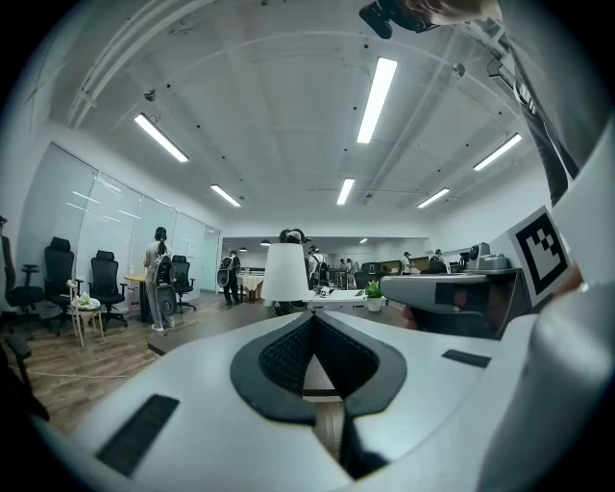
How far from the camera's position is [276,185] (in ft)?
14.708

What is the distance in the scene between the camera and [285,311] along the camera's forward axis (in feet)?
1.583

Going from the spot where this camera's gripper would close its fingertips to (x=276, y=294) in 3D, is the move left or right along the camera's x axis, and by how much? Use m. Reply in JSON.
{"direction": "left", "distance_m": 0.103}

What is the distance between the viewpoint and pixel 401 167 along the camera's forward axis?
3.081m

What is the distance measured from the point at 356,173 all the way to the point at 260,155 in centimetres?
257.2

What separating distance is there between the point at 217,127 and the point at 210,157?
0.807m

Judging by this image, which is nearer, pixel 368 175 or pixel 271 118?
pixel 271 118

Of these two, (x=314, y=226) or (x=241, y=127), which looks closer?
(x=241, y=127)

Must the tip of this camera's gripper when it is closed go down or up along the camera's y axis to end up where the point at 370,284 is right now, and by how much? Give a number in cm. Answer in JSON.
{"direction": "down", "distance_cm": 24.5}

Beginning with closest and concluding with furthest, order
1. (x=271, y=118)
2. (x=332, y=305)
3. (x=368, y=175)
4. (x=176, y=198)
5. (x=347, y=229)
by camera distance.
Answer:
(x=332, y=305) < (x=271, y=118) < (x=176, y=198) < (x=368, y=175) < (x=347, y=229)

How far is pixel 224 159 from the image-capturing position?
3.154 m

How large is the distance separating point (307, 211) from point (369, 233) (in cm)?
235.6

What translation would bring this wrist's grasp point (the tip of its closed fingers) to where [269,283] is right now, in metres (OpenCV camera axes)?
(-0.125, 0.069, 0.310)

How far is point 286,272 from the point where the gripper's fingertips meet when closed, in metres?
0.321

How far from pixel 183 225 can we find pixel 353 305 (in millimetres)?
4287

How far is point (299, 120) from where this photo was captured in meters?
2.241

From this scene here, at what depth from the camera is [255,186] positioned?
448.7cm

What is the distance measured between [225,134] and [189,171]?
164.6cm

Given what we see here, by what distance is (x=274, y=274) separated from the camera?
1.382 feet

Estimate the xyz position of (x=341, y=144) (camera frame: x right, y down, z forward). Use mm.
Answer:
(727, -2178, 2783)

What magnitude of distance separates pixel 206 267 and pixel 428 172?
717.0 cm

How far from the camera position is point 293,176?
4002mm

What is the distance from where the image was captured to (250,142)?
2.715 metres

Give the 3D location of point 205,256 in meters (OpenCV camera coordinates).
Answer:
(-3.356, 0.410, 4.120)

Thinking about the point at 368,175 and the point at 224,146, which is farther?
the point at 368,175

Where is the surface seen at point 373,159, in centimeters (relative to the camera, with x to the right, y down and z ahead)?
(158.9, -207.6, 308.6)

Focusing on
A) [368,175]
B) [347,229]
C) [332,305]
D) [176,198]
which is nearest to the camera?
[332,305]
